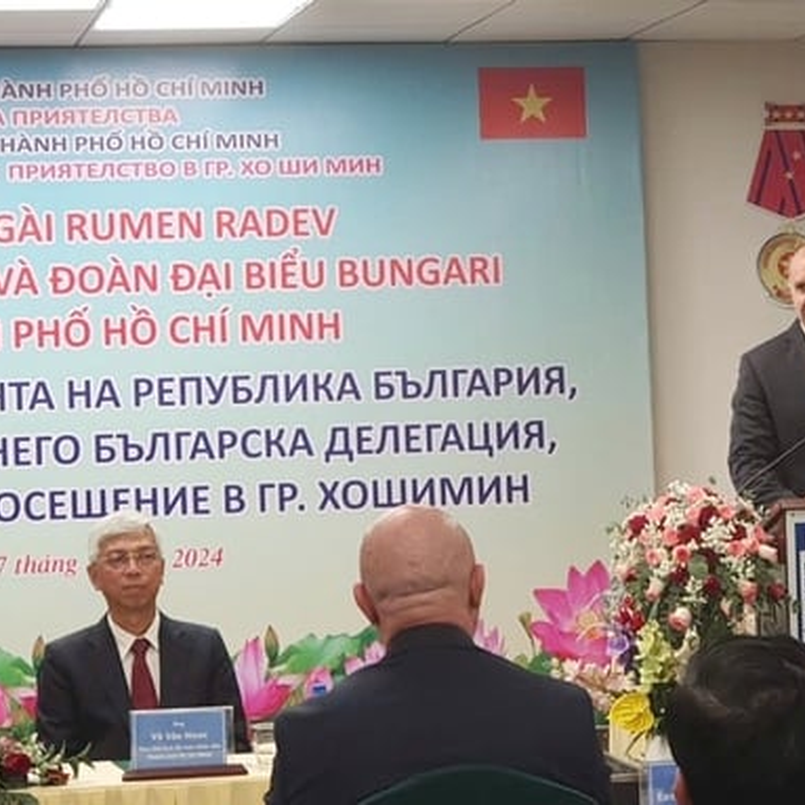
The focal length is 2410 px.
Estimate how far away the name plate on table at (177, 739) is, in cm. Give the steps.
Opposite edges: (123, 775), (245, 769)
True size ≈ 27.6 cm
Size in the image = √((245 − 123)² + (775 − 769)²) = 122 px
Distance = focal length × true size / size in the image = 2410 × 27.6 / 122 = 545.2 cm
